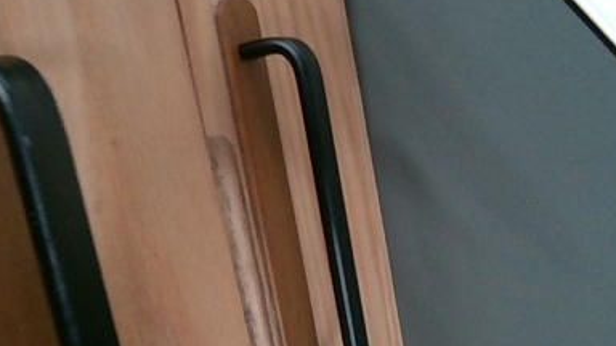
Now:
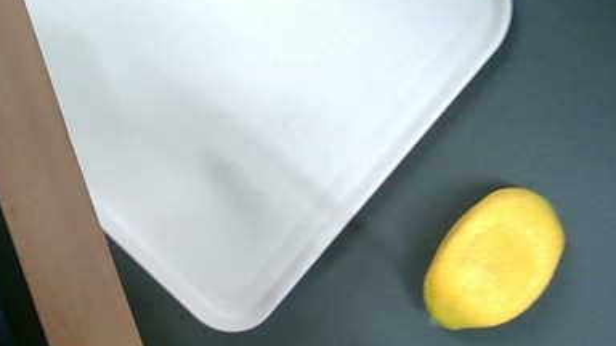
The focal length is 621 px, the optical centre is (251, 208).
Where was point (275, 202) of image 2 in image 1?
out of view
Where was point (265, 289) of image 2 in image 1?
out of view
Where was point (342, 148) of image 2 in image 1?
out of view
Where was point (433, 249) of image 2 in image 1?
out of view
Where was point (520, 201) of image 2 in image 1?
out of view
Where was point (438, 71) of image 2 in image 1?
out of view
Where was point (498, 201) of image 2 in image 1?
out of view
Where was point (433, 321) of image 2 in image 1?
out of view
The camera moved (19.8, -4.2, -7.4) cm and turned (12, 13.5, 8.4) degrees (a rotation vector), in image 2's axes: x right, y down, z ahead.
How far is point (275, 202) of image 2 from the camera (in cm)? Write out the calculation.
Match in image 1: out of view, so can't triangulate
Depth by eye ~ 38.9 cm
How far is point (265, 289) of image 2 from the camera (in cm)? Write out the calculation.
Match in image 1: out of view, so can't triangulate
Depth by eye ~ 39.7 cm
